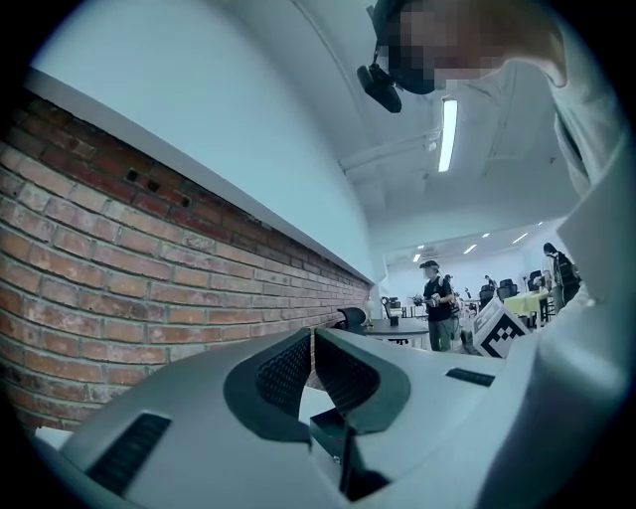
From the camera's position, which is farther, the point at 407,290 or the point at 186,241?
the point at 407,290

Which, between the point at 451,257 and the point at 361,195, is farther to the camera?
the point at 451,257

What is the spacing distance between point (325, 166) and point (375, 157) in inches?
35.91

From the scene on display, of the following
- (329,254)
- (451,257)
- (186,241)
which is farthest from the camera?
(451,257)

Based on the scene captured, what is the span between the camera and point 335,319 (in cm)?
127.4

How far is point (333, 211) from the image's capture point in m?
1.27

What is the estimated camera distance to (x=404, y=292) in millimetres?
4903

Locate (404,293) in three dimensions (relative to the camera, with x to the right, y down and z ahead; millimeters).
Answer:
(3159, 1393, 4896)

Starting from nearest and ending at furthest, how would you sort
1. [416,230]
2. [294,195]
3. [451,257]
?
1. [294,195]
2. [416,230]
3. [451,257]

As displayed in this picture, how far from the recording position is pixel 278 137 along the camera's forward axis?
0.69 m

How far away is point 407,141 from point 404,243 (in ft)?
6.52

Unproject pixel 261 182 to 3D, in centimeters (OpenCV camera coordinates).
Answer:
(-22.5, -29.5, 55.1)

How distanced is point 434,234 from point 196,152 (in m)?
3.60

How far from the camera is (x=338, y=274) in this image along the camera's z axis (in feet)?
4.92

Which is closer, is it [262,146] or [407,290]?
[262,146]

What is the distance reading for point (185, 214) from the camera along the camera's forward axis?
391 millimetres

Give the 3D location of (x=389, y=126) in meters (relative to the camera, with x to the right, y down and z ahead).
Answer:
(0.999, -1.803, 1.599)

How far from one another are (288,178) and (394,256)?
5.60 meters

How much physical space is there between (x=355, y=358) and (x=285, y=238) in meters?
0.82

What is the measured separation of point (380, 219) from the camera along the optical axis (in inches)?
126.35

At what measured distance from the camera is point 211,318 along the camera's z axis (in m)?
0.42

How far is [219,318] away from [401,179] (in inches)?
133.51

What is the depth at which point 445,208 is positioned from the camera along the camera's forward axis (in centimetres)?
257.4
